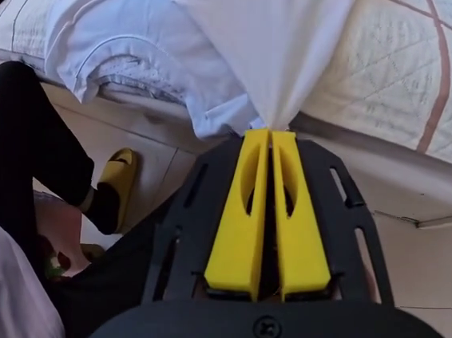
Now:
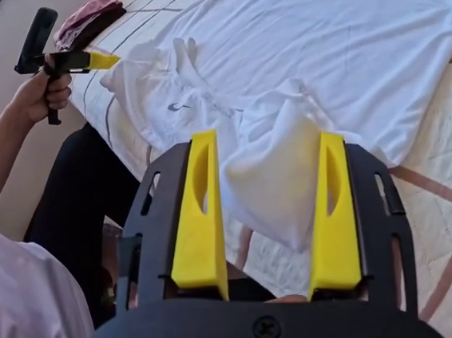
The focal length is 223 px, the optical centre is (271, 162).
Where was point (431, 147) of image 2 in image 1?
out of view
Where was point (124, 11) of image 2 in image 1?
out of view
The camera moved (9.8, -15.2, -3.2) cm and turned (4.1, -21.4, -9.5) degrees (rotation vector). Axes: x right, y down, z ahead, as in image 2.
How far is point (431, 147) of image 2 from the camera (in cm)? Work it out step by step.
Same point in image 1: out of view, so can't triangulate
Depth ≈ 16.8 cm
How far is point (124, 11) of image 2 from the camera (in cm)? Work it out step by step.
Same point in image 1: out of view, so can't triangulate
Depth ≈ 54.7 cm
